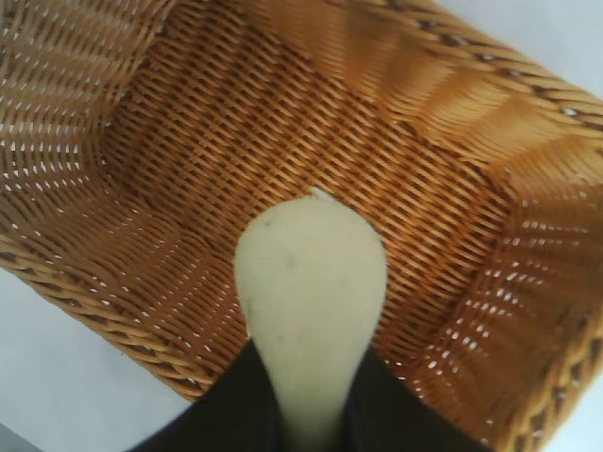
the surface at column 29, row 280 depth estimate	21.2 cm
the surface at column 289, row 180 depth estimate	27.4 cm
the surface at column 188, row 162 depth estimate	28.0 cm
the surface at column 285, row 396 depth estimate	8.4 cm
